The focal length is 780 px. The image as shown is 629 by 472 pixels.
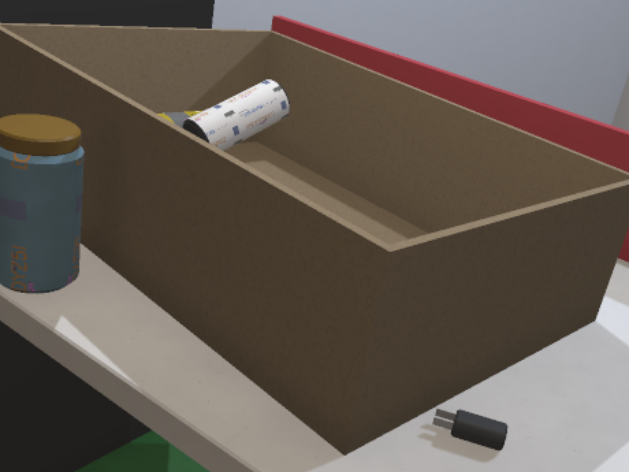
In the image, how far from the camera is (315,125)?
3.623 feet

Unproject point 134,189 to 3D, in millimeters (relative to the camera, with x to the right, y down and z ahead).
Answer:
(-161, -42, 723)

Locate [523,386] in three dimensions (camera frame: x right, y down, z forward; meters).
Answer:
(0.191, 0.138, 0.696)

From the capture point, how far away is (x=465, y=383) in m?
0.670

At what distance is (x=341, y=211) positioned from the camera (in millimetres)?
1004

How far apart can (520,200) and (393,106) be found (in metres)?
0.218

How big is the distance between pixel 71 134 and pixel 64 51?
0.308 m

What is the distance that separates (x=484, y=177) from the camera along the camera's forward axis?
90.8 cm

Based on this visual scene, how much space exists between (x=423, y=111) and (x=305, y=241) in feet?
1.469

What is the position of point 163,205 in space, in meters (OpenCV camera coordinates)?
(-0.130, -0.026, 0.693)

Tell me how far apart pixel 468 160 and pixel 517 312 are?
285 mm

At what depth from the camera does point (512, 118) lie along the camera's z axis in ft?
3.584

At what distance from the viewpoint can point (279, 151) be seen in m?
1.170

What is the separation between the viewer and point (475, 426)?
0.602 m

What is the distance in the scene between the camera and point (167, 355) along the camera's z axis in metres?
0.660

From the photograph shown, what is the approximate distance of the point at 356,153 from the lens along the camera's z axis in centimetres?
105.5
